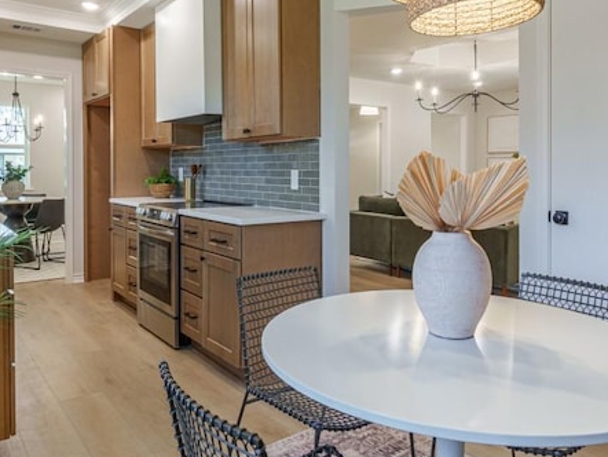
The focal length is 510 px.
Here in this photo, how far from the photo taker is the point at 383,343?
4.25 ft

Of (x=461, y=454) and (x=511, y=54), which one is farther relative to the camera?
(x=511, y=54)

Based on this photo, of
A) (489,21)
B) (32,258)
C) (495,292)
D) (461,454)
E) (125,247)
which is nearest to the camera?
(461,454)

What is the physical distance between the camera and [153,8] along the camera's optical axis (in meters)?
4.22

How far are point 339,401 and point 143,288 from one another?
321 centimetres

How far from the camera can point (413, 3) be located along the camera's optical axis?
147cm

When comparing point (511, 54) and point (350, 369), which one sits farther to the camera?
point (511, 54)

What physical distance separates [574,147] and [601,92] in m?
0.28

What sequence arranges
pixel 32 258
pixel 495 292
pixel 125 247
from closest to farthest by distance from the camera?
pixel 125 247 → pixel 495 292 → pixel 32 258

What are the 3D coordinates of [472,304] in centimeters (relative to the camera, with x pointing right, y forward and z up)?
(42, 127, -19)

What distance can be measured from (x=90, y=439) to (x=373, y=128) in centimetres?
729

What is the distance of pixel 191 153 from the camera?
4.76 m

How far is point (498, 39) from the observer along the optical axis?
18.3 feet

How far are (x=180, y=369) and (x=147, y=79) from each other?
2.83 meters

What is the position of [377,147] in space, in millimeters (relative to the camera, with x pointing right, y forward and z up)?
(1272, 8688, 1405)

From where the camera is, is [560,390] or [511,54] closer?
[560,390]

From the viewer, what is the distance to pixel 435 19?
63.8 inches

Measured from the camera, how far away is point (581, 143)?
2403 millimetres

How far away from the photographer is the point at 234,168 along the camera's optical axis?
13.5ft

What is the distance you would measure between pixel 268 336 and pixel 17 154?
29.3 ft

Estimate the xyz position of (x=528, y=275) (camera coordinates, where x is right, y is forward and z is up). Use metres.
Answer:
(0.89, 2.02, -0.18)

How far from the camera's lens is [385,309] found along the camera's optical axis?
5.30 ft

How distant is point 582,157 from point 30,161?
8932mm
